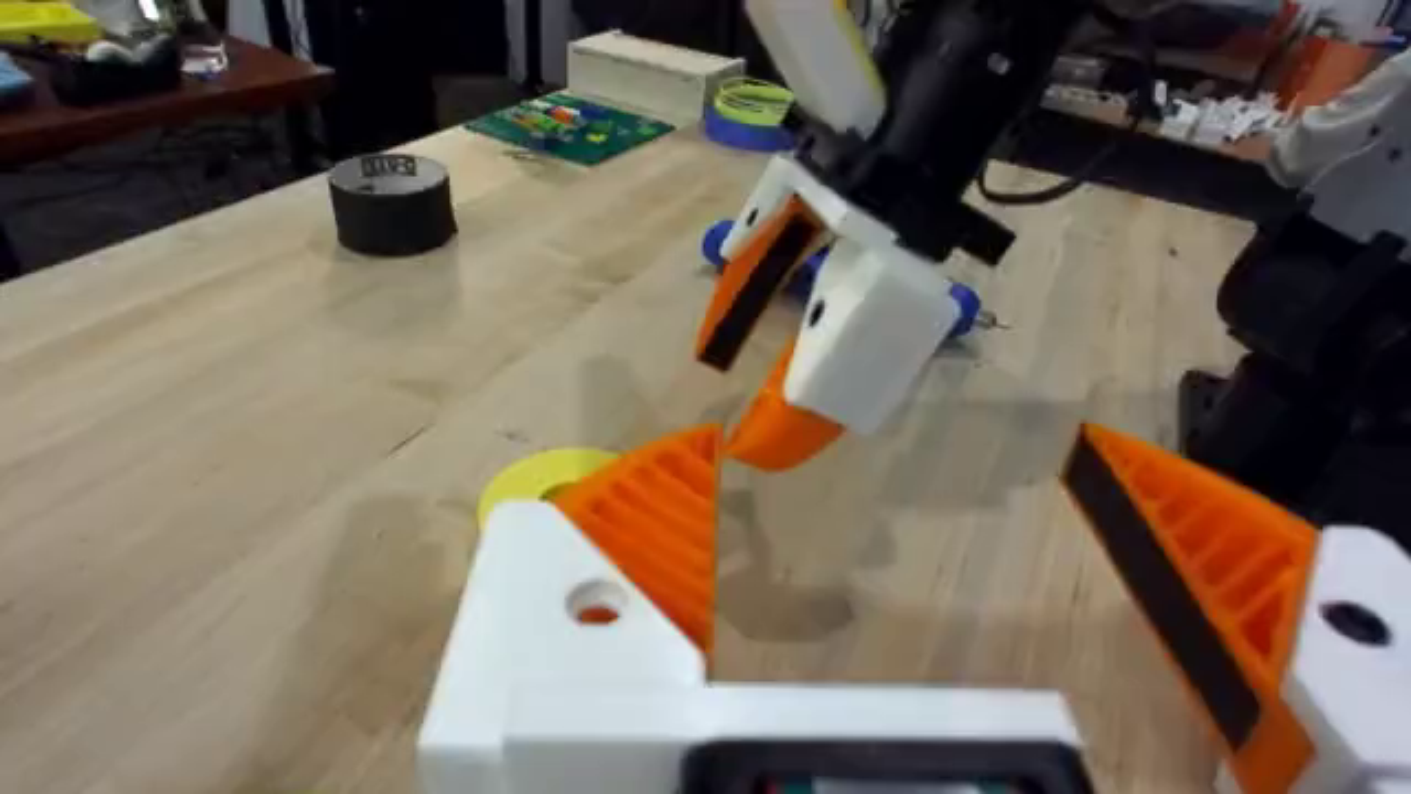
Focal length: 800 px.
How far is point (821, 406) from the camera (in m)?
0.29
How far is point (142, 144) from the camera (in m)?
2.80
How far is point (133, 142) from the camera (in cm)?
280.8
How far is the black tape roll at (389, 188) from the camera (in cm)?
55.1
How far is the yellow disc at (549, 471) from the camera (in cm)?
40.0
